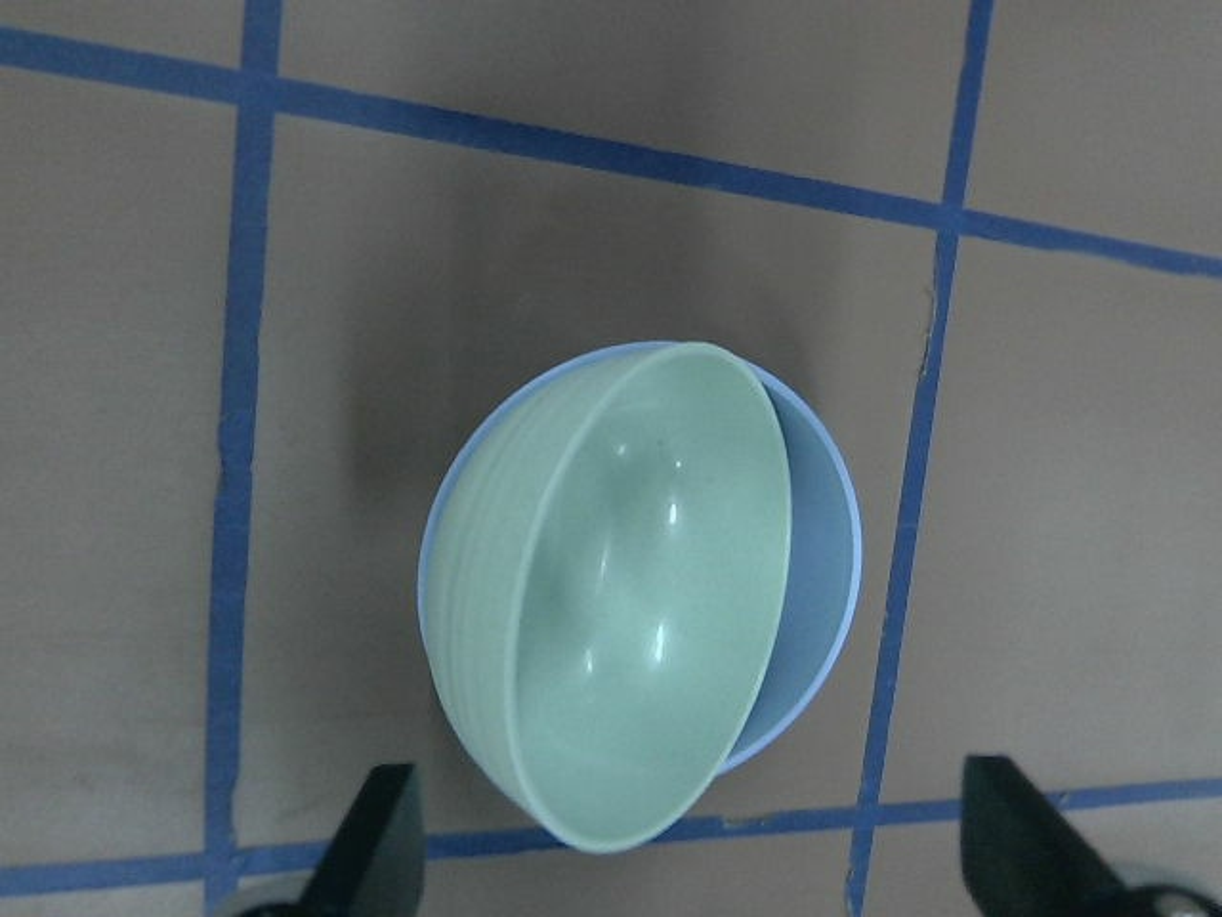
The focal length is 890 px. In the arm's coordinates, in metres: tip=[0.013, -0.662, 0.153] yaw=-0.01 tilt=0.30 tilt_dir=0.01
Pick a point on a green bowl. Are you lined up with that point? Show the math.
Green bowl: at (608, 558)
Where the gripper would land: (538, 601)
Offset right in the image ~ 0.027 m
Offset up in the image ~ 0.010 m
Image right, in the arm's axes = (cos(yaw), sin(yaw)) = (cos(-0.01), sin(-0.01)) = (1.000, -0.010)
Image up, in the arm's axes = (-sin(yaw), cos(yaw)) = (0.010, 1.000)
Move = offset right * image right + offset up * image up = 0.027 * (1.000, -0.010) + 0.010 * (0.010, 1.000) = (0.027, 0.010) m
Target = tip + move = (0.013, -0.662) + (0.027, 0.010) = (0.040, -0.652) m
Length of the move = sqrt(0.027**2 + 0.010**2) = 0.029 m
Lined up (within 0.02 m)? 0.029 >= 0.02, so no
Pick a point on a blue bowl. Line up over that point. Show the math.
Blue bowl: at (825, 549)
Where the gripper would land: (538, 601)
Offset right in the image ~ 0.088 m
Offset up in the image ~ 0.016 m
Image right, in the arm's axes = (cos(yaw), sin(yaw)) = (cos(-0.01), sin(-0.01)) = (1.000, -0.010)
Image up, in the arm's axes = (-sin(yaw), cos(yaw)) = (0.010, 1.000)
Move = offset right * image right + offset up * image up = 0.088 * (1.000, -0.010) + 0.016 * (0.010, 1.000) = (0.088, 0.015) m
Target = tip + move = (0.013, -0.662) + (0.088, 0.015) = (0.101, -0.647) m
Length of the move = sqrt(0.088**2 + 0.015**2) = 0.089 m
Lined up before the move (within 0.02 m)? 0.089 >= 0.02, so no
